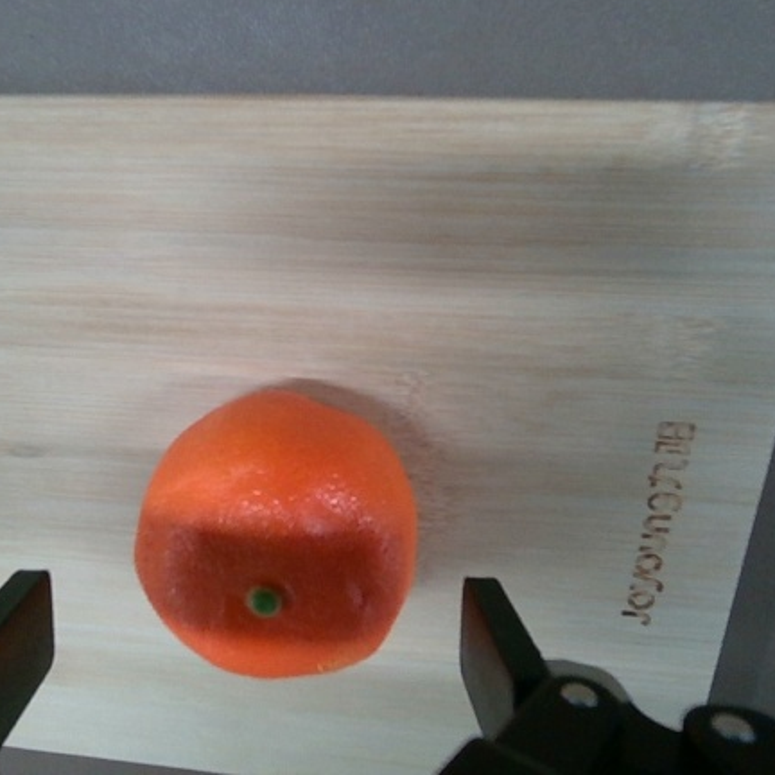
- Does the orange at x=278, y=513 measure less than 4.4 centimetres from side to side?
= No.
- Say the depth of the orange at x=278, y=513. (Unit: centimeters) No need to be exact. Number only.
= 16
